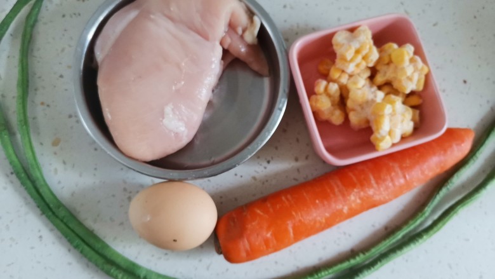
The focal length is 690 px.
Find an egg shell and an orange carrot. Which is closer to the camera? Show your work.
Egg shell: at (173, 215), depth ~ 42.2 cm
Orange carrot: at (335, 197), depth ~ 46.9 cm
Compare the depths: 42.2 < 46.9
Closer to the camera: egg shell
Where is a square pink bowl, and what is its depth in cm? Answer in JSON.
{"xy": [343, 135], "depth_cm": 48.1}
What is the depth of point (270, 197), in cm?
46.7
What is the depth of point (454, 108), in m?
0.502
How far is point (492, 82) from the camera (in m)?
0.507
